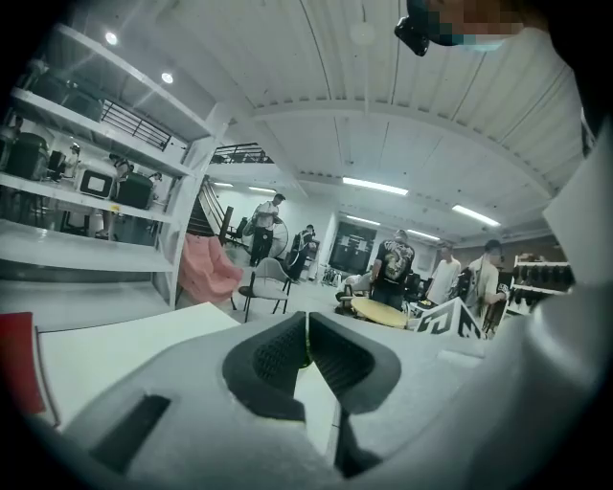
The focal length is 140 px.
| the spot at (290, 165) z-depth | 328.5 centimetres |
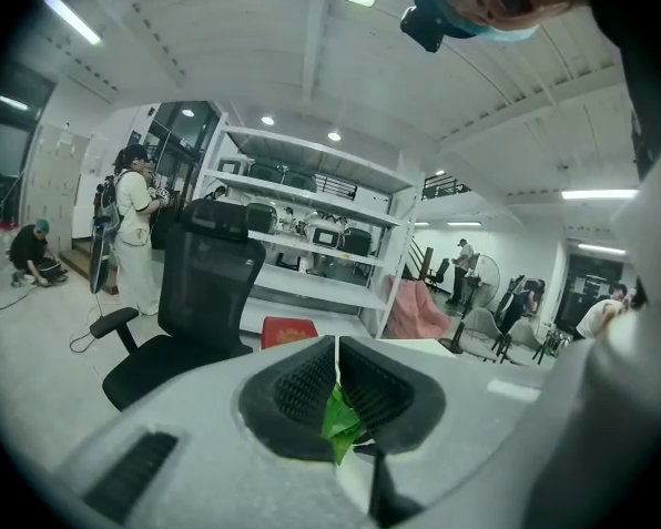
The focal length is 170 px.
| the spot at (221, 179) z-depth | 118.1 centimetres |
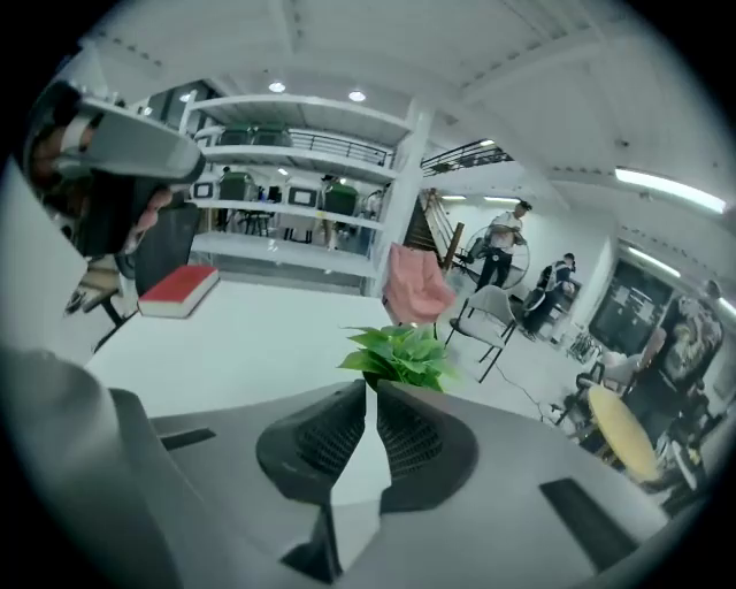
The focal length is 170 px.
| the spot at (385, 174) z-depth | 119.5 centimetres |
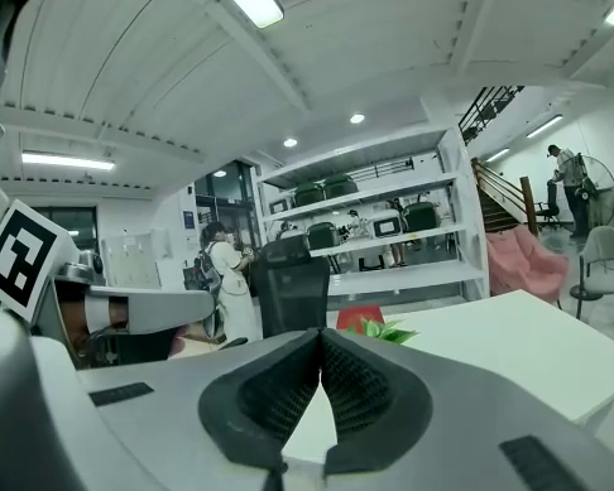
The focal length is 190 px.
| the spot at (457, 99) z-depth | 333.0 centimetres |
